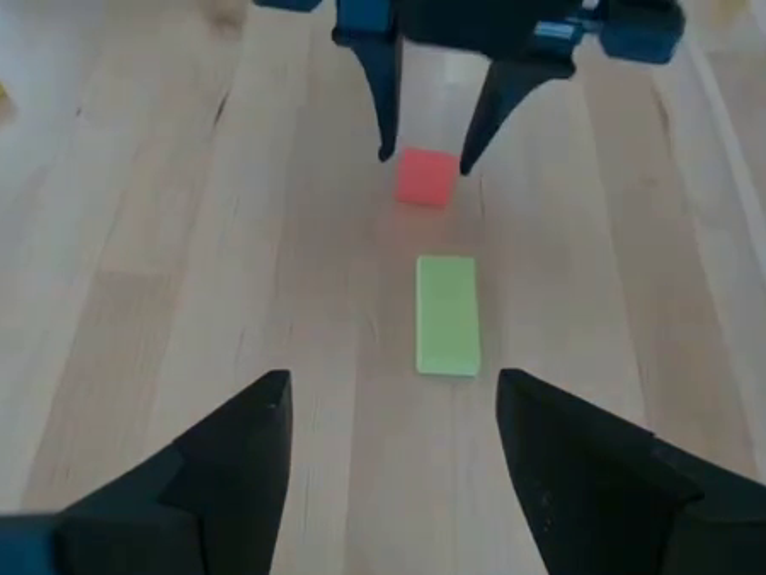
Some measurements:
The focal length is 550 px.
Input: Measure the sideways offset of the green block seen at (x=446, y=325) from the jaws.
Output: It comes to 1.5 in right.
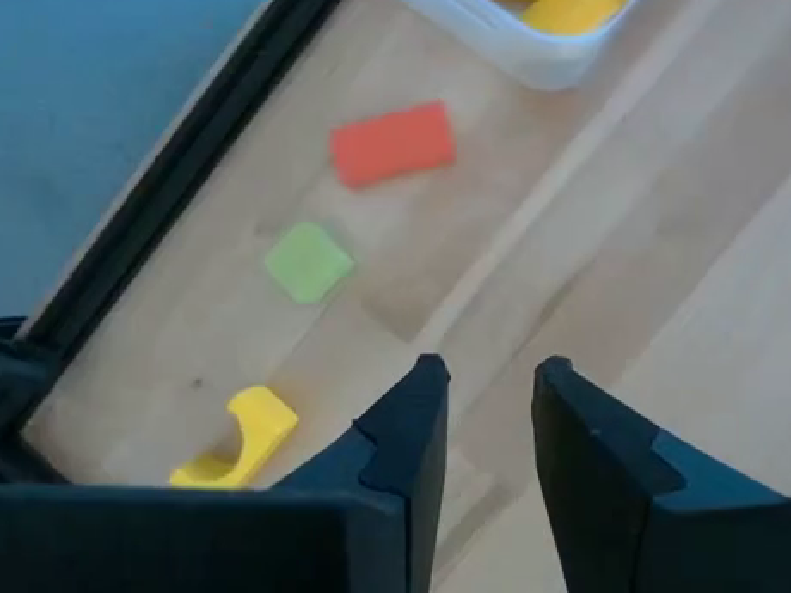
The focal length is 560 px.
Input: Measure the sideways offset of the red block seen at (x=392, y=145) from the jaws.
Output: It comes to 1.3 in left.
